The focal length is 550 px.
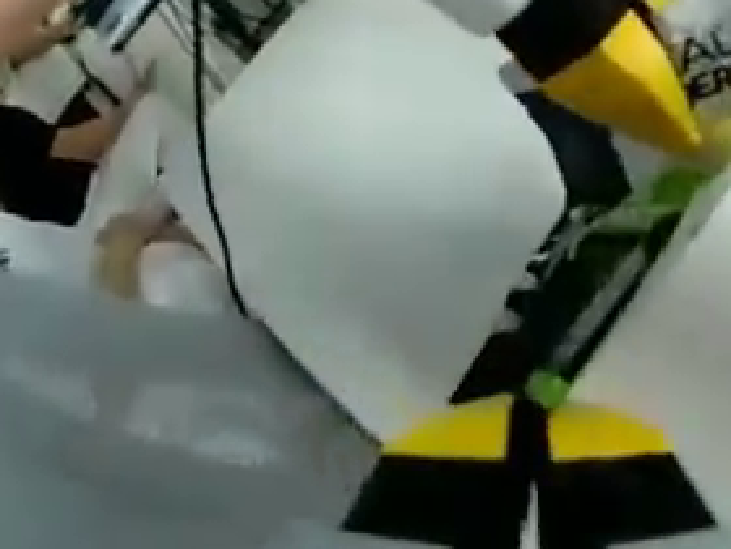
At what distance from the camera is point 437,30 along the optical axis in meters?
0.323

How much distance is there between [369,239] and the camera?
26.5 cm

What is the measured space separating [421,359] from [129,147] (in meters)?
1.406

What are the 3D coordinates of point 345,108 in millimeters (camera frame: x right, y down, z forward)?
(-15, -104, 342)

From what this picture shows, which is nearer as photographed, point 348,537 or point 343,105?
point 348,537

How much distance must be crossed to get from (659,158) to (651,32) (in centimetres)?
3.7

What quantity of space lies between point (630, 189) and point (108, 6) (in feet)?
2.547

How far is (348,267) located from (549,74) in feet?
0.518

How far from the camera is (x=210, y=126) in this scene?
486 mm

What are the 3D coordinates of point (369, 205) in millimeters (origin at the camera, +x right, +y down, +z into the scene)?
(2, -35, 277)

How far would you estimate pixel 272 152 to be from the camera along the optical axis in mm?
375

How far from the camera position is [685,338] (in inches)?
5.78

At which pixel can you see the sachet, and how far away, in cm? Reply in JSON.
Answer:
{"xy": [656, 184], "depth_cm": 14.1}

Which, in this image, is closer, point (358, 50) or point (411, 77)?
point (411, 77)

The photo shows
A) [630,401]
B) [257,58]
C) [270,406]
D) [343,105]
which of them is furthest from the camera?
[257,58]

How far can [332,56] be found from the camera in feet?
1.299

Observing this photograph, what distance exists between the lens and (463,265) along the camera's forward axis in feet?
0.720

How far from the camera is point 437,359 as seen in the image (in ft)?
0.680
